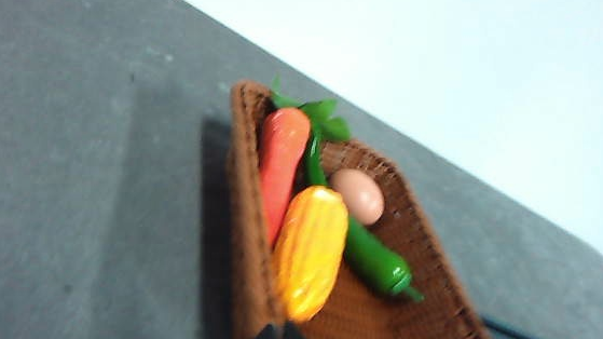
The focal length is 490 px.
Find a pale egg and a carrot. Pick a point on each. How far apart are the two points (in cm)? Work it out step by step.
Pale egg: pixel (359, 194), depth ≈ 44.8 cm
Carrot: pixel (282, 164), depth ≈ 36.9 cm
Difference across the image ≈ 7.4 cm
Depth difference = 44.8 - 36.9 = 7.9 cm
Straight-line distance = √(difference across the image² + depth difference²) = √(7.4² + 7.9²) = 10.8 cm
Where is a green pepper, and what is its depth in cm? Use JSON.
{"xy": [375, 261], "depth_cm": 38.6}
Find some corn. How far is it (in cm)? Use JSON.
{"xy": [309, 249], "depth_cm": 30.5}
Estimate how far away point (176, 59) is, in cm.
53.8
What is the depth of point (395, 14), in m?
0.726
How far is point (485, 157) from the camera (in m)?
0.921
